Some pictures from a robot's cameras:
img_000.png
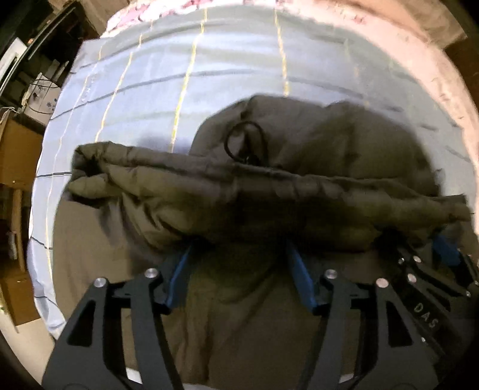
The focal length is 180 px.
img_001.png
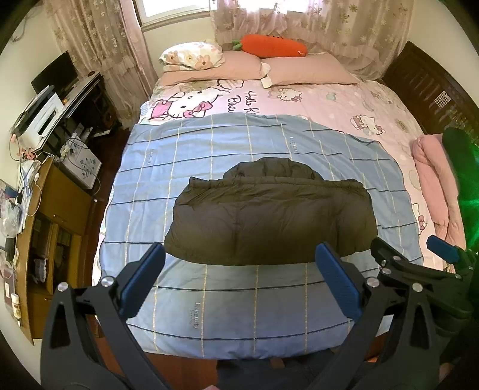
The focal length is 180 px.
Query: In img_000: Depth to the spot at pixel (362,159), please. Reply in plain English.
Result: The camera is 11.2 cm from the spot at pixel (362,159).
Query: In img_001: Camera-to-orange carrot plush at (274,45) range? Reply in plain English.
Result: Approximately 95.3 cm.
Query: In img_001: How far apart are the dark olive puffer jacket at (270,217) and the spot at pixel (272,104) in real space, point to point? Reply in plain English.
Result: It's about 68.5 cm.
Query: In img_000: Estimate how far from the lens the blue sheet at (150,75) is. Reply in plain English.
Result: Roughly 25.6 cm from the viewpoint.
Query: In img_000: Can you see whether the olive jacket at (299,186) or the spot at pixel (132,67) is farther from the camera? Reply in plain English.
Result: The more distant is the spot at pixel (132,67).
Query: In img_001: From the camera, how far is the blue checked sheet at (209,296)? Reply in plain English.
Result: Roughly 49.1 cm.
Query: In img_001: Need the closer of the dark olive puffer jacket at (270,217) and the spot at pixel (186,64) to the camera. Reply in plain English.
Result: The dark olive puffer jacket at (270,217), I think.
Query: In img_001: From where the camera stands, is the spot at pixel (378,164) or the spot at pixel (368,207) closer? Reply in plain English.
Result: Should be the spot at pixel (368,207).
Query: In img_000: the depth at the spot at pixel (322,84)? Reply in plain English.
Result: Around 24.5 cm.
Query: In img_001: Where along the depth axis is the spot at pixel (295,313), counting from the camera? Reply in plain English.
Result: I'd say 45.2 cm.
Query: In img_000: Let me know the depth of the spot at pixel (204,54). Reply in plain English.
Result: 25.5 cm.
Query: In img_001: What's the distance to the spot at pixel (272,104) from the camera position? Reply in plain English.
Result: It's about 87.6 cm away.
